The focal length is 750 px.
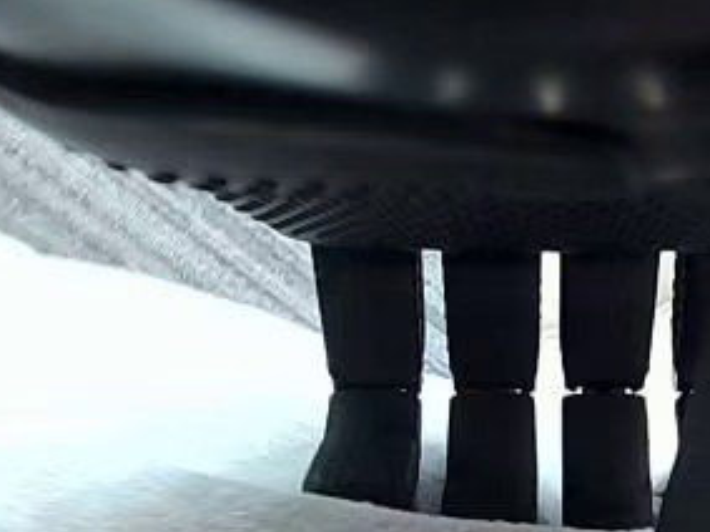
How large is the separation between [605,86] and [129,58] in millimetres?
32

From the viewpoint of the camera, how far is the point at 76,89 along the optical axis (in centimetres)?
6.3

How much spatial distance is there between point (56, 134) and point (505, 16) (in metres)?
0.037

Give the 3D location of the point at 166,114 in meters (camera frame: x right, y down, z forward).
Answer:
(-0.013, -0.010, 0.062)

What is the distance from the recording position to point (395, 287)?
113 millimetres

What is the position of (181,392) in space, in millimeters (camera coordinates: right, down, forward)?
(-29, 22, 137)

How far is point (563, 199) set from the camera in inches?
2.66

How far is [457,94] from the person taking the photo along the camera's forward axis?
2.07 inches

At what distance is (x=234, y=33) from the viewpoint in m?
0.054

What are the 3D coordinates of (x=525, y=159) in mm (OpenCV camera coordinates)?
(12, -8, 57)

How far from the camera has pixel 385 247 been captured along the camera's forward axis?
10.1cm

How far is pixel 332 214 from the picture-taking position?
81mm

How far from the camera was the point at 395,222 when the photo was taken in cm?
8.1

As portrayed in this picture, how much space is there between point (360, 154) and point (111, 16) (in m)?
0.017

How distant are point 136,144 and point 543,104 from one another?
1.26 inches

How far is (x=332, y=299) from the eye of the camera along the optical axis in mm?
112
